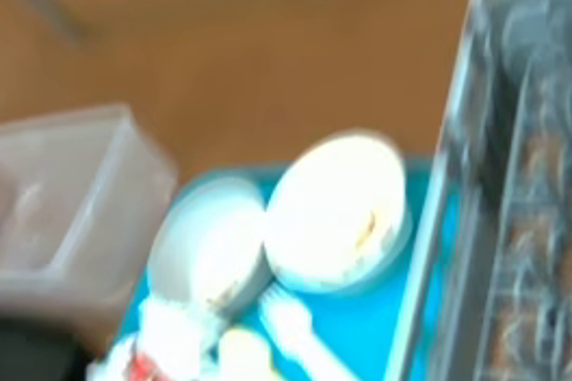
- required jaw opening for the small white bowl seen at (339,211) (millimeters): 110
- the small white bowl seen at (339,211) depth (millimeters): 560
